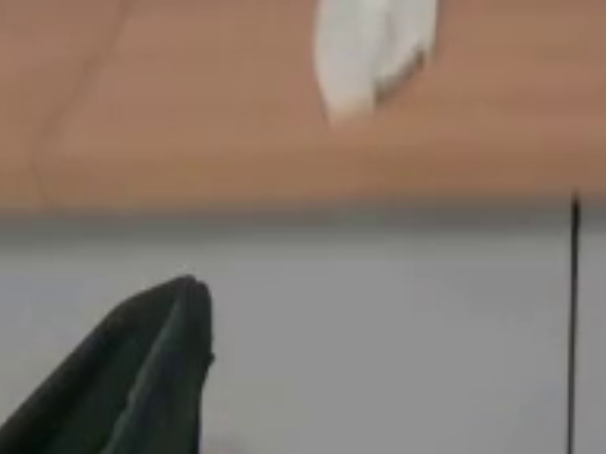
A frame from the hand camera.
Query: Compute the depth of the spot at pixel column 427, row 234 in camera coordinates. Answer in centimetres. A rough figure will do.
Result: 35 cm
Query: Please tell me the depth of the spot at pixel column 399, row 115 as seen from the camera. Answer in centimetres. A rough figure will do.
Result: 32 cm
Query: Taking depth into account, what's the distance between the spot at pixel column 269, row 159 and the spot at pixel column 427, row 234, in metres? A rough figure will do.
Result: 0.07 m
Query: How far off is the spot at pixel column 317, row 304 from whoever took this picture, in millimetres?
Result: 380 mm
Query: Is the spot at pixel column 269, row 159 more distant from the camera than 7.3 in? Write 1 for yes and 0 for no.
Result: 1
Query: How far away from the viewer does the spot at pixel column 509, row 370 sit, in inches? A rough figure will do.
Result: 16 in
